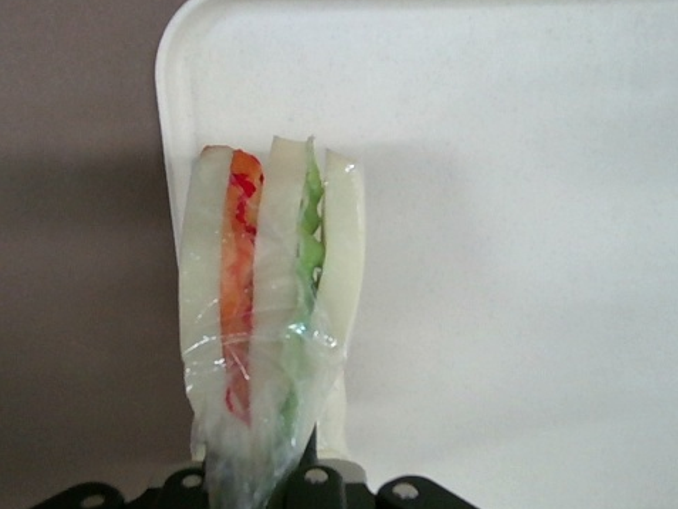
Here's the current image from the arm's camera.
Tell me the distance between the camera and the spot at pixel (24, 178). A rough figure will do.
Approx. 221 millimetres

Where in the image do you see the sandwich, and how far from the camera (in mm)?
(269, 286), 138 millimetres

